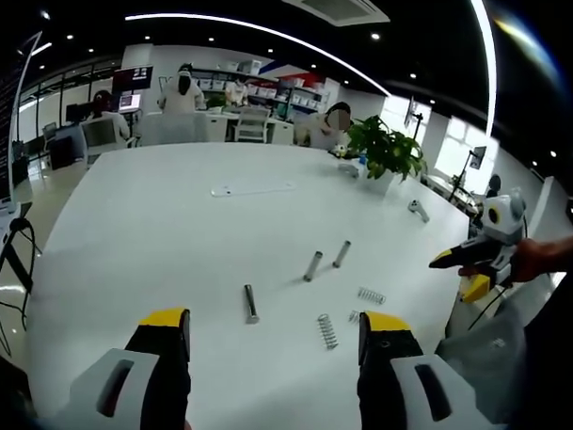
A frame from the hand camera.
Give the depth of the spring @ [327, 331] relative to the camera.
A: 14.4 cm
B: 24.2 cm
=> B
farther from camera: the surface at [356, 248] than the surface at [375, 304]?
A: Yes
B: No
=> A
Which of the surface at [321, 77] or the surface at [335, 314] is the shorter distance from the camera?
A: the surface at [321, 77]
B: the surface at [335, 314]
=> B
Say the depth of the surface at [154, 110].
A: 139.7 cm
B: 231.0 cm
C: 381.9 cm
=> C
